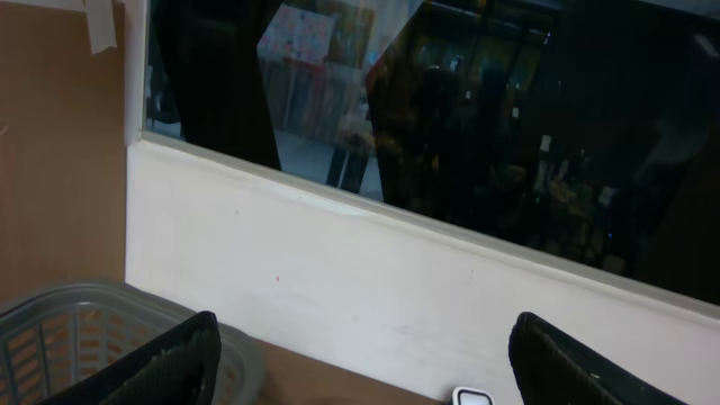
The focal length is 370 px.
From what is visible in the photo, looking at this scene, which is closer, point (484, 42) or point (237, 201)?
point (484, 42)

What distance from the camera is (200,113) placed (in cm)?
69.2

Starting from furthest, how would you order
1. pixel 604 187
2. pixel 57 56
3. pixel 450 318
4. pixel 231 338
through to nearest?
1. pixel 450 318
2. pixel 604 187
3. pixel 57 56
4. pixel 231 338

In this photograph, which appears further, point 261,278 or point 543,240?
point 261,278

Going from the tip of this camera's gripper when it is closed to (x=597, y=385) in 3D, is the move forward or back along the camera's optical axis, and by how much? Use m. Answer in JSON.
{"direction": "back", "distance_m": 0.034}

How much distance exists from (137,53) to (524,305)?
84.4 centimetres

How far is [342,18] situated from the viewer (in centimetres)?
60.5

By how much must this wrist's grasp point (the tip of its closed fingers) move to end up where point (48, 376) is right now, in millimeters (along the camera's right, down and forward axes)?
(-394, 184, 361)

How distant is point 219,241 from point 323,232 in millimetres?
219

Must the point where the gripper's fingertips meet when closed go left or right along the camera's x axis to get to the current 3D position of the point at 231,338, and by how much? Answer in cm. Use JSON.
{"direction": "left", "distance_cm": 15.7}

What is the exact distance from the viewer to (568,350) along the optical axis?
7.1cm

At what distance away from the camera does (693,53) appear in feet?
1.817

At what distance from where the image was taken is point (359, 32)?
60.8 cm

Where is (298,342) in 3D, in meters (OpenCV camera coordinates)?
(-0.141, 0.306, 0.801)

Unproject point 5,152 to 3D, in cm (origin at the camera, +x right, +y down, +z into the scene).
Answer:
(-48.0, -6.8, 48.6)

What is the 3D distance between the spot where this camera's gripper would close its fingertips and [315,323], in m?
0.721

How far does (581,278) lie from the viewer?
64.8 centimetres

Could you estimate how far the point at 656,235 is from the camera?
0.649 metres

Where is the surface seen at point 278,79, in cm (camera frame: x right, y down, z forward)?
(-15.0, -22.1, 65.1)

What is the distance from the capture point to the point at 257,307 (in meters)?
0.784

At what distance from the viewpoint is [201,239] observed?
2.430 feet

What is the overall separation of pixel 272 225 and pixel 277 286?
0.449 feet

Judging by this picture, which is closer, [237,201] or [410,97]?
[410,97]

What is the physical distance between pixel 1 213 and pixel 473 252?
72.2cm

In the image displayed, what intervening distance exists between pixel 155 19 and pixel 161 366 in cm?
75.9

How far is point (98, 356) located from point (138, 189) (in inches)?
13.39

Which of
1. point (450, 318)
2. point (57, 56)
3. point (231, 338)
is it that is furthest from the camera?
point (450, 318)
